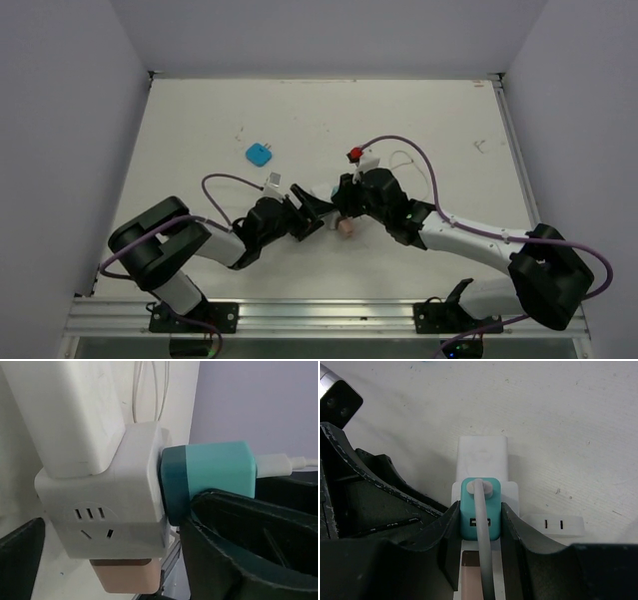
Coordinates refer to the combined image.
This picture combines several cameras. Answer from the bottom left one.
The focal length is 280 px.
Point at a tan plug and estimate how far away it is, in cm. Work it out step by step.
Location: (127, 573)
Edge pixels: (98, 577), (160, 576)
Size in pixels = sqrt((160 - 98)^2 + (577 - 576)^2) = 62 px
True size: about 4.1 cm
Depth = focal length * true size / size in pixels = 280 * 4.1 / 62 = 18.5 cm
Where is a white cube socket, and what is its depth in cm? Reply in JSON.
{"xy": [103, 510], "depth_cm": 13.3}
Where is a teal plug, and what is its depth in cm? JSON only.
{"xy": [209, 477], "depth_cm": 13.3}
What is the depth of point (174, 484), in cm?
13.7
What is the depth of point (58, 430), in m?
0.113
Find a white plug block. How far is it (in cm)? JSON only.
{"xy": [66, 403], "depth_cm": 10.6}
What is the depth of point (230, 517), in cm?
13.4
